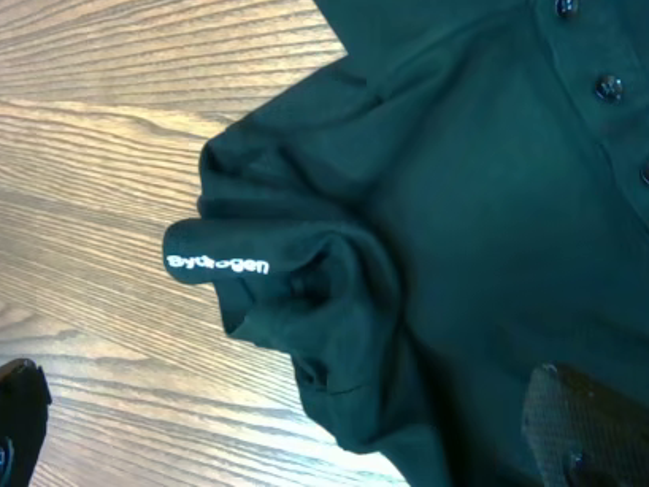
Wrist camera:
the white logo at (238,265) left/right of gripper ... Left.
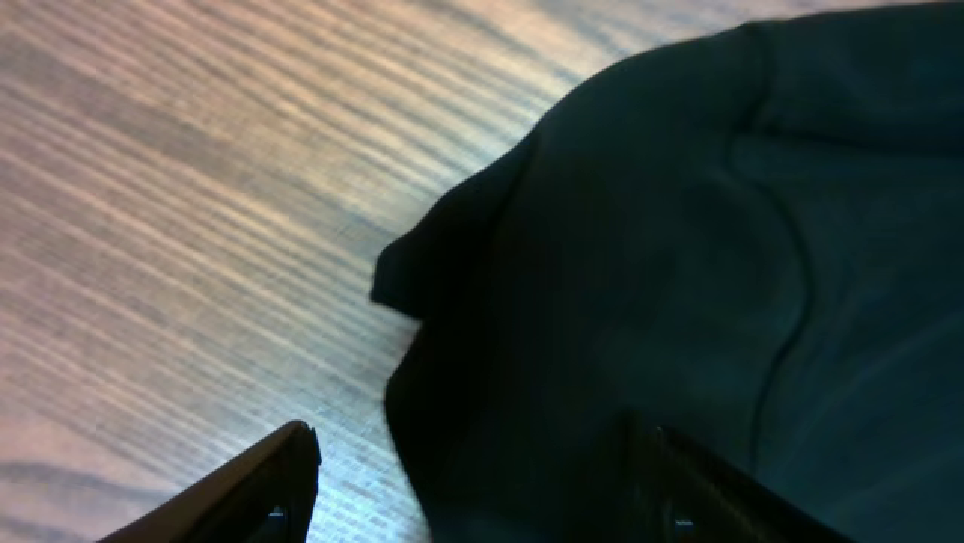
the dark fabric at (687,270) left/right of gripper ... Right.
